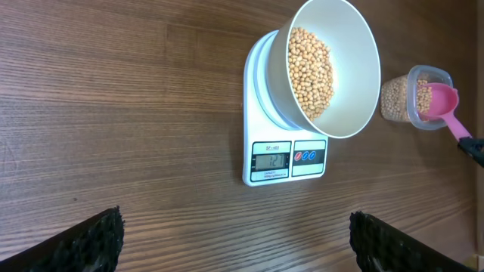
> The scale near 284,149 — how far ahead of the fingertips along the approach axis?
I'd say 23.6 centimetres.
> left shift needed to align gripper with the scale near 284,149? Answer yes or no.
No
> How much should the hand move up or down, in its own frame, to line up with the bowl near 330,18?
The up/down offset of the bowl near 330,18 from the tool axis, in the gripper's own frame, is 7.1 centimetres up.
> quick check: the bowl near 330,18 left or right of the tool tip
Right, no doubt.
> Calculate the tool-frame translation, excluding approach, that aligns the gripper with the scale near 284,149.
It's 6.0 centimetres right and 9.9 centimetres down in the gripper's frame.
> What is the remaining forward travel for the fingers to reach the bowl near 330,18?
Something like 28.1 centimetres.
